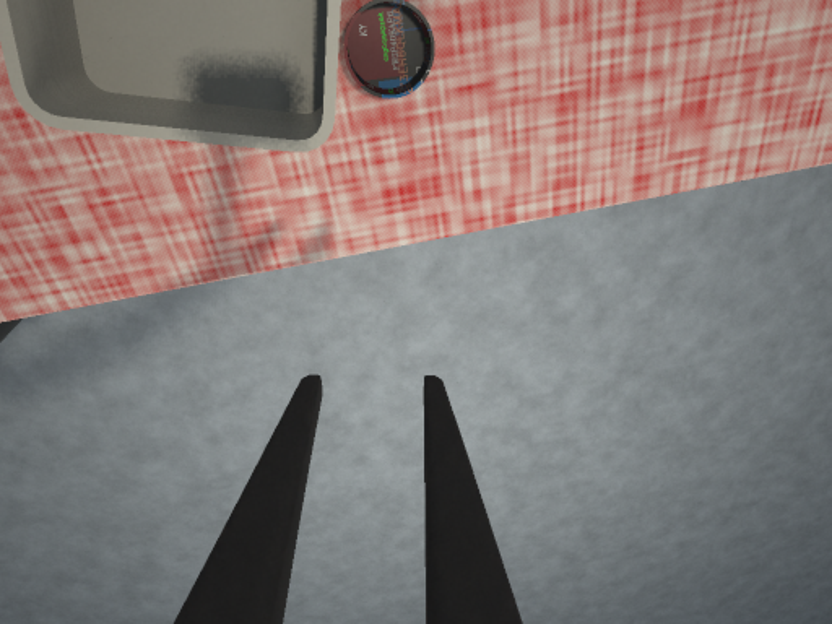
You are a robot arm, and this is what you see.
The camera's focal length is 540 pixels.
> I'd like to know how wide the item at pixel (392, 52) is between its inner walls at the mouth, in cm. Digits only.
4.6
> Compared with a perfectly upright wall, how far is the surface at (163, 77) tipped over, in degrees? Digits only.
90
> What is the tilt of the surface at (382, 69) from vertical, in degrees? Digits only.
90
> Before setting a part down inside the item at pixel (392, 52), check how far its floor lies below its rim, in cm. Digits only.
1.9
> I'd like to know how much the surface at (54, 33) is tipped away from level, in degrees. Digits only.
90
